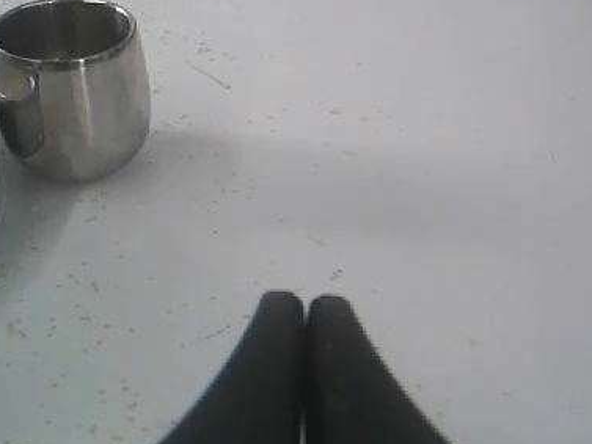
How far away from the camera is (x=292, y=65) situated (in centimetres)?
51.4

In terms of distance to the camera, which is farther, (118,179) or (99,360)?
(118,179)

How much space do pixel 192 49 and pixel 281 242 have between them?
0.672ft

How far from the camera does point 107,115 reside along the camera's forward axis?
373mm

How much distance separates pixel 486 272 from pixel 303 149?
128mm

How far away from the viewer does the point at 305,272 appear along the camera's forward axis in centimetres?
36.6

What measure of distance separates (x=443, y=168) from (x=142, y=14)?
26.6 centimetres

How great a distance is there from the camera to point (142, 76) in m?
0.39

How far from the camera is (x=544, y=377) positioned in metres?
0.33

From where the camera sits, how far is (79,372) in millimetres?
320

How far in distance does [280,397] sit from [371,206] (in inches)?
12.43

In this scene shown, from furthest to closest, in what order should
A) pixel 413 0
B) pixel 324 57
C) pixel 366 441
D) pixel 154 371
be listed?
pixel 413 0 > pixel 324 57 > pixel 154 371 > pixel 366 441

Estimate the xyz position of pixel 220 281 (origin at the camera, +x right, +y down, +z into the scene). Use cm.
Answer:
(-3.4, 2.7, 36.0)

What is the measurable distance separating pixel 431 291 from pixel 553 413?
0.244 feet

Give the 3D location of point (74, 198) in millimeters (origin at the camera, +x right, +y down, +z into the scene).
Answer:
(-114, -12, 400)

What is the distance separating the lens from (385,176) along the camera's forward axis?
0.42 meters

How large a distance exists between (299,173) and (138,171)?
8.7 cm

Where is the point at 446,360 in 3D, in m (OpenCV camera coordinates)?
(0.063, 0.057, 0.330)

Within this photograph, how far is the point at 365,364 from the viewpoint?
3.69 inches

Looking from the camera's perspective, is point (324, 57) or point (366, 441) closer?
point (366, 441)

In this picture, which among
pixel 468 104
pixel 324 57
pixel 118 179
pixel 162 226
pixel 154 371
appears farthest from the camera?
pixel 324 57

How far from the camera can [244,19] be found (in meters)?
0.56

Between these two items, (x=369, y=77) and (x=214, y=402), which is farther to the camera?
(x=369, y=77)
